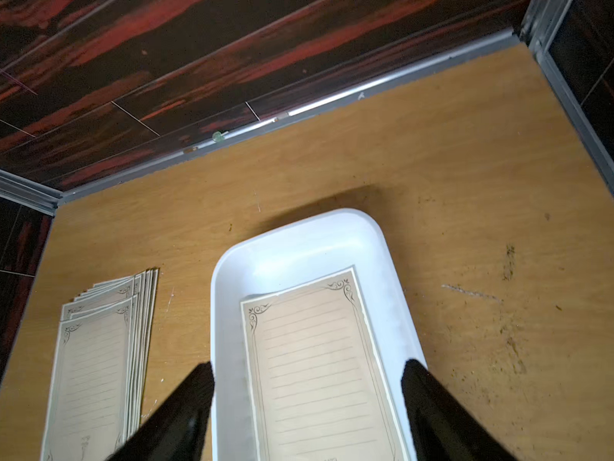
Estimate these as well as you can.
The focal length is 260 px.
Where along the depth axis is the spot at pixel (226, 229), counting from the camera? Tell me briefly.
The spot at pixel (226, 229) sits about 48.0 centimetres away.
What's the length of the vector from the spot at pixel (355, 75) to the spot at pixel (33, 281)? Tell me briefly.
About 92.3 centimetres, straight-line.
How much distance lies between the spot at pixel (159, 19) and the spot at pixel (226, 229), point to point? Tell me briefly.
I get 31.1 centimetres.
